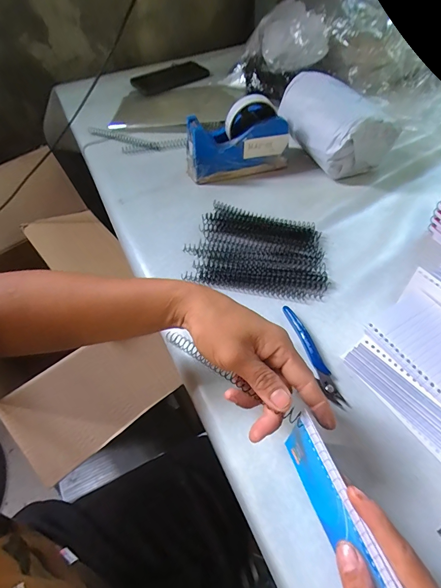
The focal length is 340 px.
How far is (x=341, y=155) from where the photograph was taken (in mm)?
504

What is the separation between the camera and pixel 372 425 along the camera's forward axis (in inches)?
13.03

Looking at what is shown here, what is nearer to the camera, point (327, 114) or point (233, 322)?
point (233, 322)

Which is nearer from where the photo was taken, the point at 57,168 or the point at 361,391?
the point at 361,391

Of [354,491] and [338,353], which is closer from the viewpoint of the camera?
[354,491]

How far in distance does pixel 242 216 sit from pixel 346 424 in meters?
0.308

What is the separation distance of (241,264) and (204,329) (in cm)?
19.7

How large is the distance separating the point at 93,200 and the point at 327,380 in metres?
0.847

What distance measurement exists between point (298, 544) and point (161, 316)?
0.701 feet

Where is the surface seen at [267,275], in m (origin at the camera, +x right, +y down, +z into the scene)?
(0.061, -0.024, 0.439)

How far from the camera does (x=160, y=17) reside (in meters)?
0.877

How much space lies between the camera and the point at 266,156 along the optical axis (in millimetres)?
555

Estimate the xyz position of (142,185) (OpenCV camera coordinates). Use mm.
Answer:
(-126, -175, 558)

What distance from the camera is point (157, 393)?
528 millimetres

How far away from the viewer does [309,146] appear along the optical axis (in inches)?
21.22

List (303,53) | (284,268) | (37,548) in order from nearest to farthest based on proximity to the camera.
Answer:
1. (37,548)
2. (284,268)
3. (303,53)

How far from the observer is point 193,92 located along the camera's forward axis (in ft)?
2.389

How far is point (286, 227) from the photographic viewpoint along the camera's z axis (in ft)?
1.585

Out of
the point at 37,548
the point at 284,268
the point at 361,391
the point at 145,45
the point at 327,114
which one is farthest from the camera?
the point at 145,45

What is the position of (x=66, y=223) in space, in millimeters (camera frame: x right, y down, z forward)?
(-293, -134, 652)

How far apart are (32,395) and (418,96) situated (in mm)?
778

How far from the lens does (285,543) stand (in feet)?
0.908

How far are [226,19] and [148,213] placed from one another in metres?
0.829
